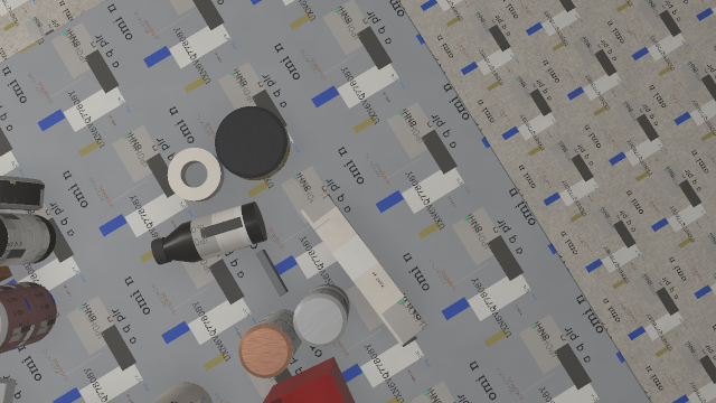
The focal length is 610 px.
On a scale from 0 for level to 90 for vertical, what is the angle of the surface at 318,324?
0 degrees
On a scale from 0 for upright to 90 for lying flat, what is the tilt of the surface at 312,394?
90 degrees
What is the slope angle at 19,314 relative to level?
90 degrees
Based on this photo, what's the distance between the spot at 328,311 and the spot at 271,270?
14.1 cm
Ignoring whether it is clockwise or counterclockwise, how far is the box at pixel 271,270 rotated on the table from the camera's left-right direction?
60 degrees
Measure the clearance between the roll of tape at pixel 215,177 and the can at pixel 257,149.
0.4 cm
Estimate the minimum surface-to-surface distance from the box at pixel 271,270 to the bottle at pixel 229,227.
0.9 cm
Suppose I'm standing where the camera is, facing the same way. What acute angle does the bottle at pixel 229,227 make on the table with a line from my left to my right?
17 degrees
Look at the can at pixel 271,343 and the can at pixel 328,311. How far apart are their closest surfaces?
0.8 cm
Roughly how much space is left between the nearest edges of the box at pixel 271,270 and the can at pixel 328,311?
2.3 cm
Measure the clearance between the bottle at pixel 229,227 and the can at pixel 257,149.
2.6 cm
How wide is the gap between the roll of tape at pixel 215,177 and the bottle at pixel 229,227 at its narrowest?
2.1 cm
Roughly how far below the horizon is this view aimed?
87 degrees
